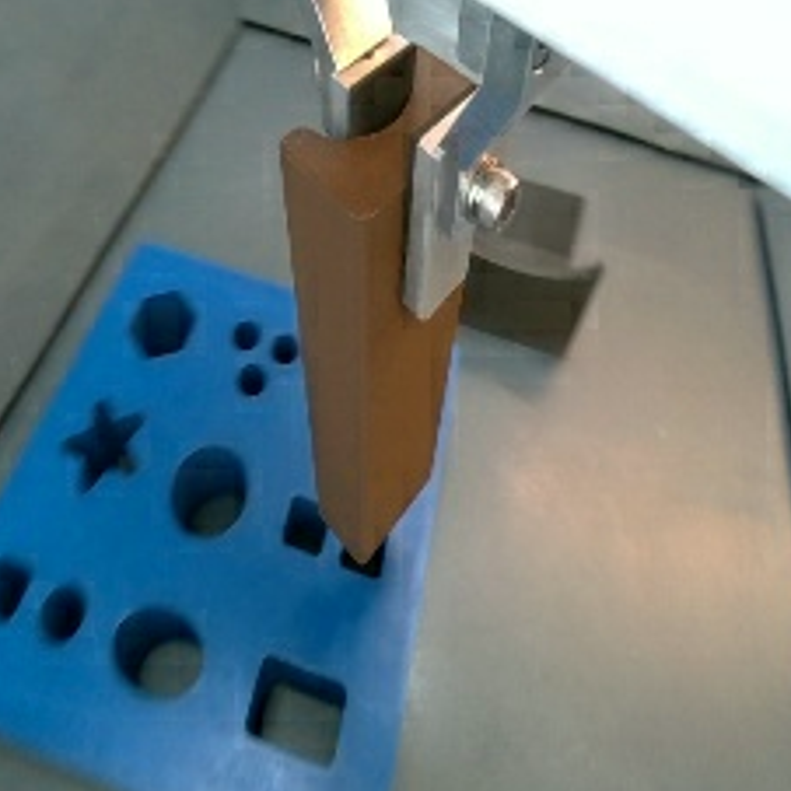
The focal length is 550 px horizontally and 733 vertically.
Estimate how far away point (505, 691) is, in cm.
31.2
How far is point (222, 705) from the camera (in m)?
0.26
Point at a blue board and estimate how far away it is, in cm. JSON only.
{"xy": [162, 512], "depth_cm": 29.5}
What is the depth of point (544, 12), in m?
0.08
